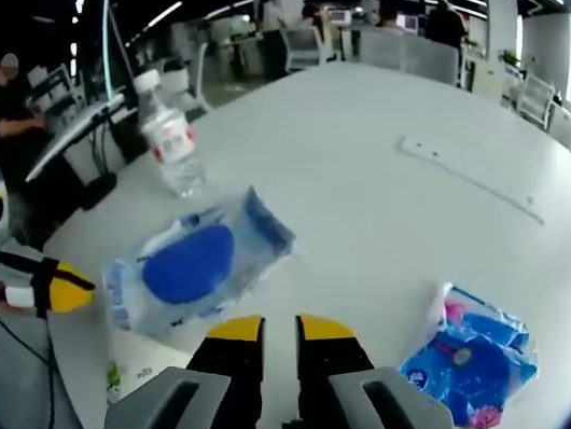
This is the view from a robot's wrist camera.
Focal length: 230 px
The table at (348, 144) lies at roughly 0.335 m from the camera.
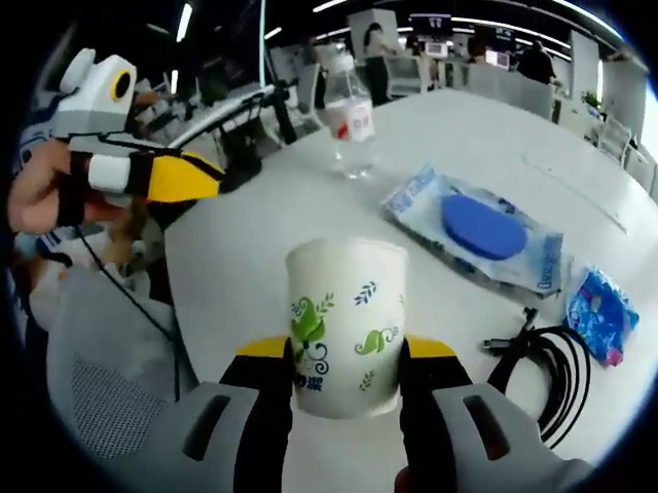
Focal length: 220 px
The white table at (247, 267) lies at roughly 0.235 m from the camera.
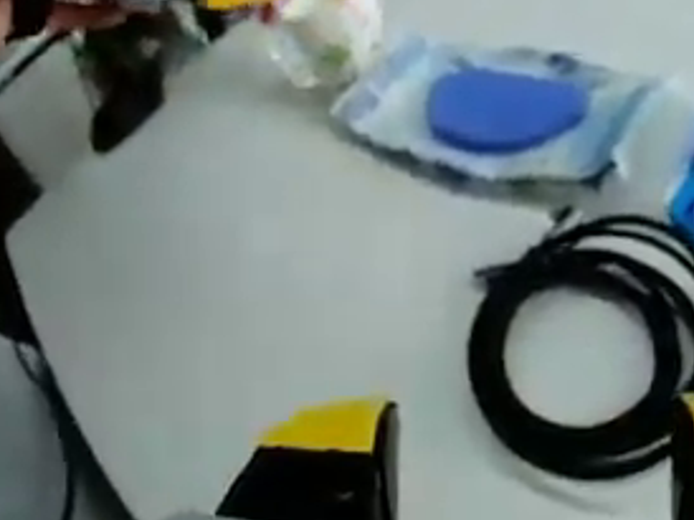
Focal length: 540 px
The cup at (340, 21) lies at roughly 0.364 m from the camera.
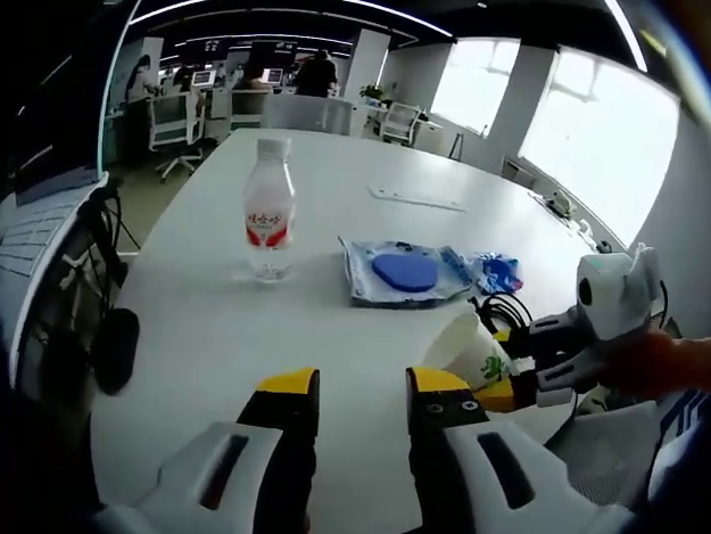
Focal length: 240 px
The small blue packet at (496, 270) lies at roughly 0.413 m from the camera.
